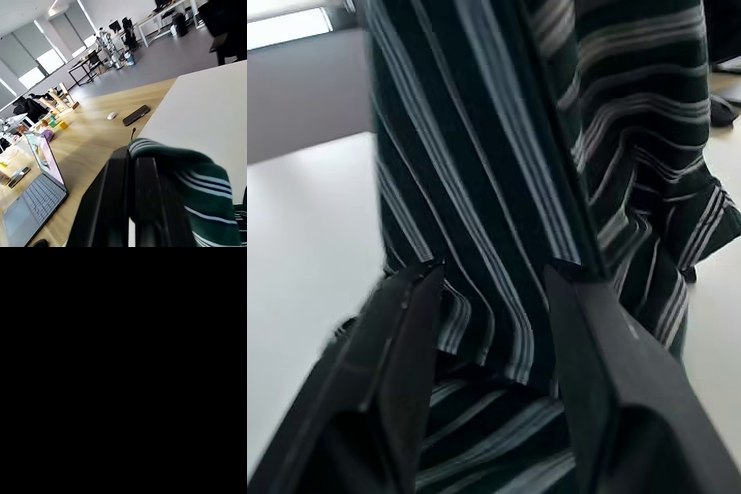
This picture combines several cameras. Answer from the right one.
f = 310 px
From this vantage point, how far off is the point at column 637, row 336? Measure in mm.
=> 63 mm
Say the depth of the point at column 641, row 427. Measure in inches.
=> 2.1 in
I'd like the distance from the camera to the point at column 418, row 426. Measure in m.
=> 0.069 m
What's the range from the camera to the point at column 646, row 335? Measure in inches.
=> 2.5 in
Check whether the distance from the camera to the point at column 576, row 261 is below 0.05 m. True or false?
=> False
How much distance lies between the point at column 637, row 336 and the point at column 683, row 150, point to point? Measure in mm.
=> 133 mm
